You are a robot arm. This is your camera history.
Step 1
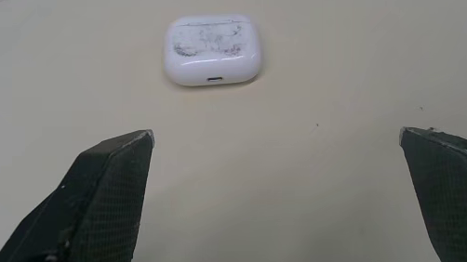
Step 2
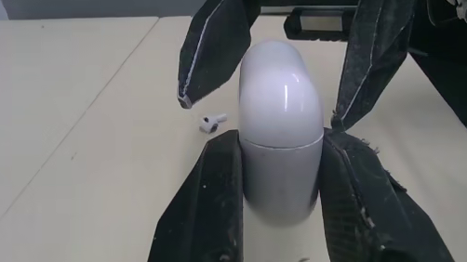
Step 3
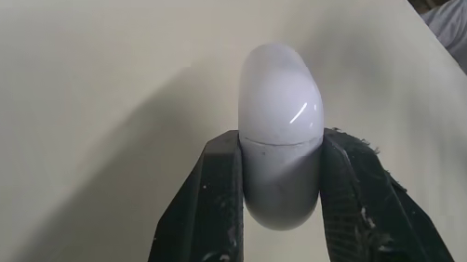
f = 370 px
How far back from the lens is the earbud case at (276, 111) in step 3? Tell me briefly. Estimated at 7.8 centimeters.
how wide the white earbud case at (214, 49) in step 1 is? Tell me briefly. Best guess: 5.1 centimeters.
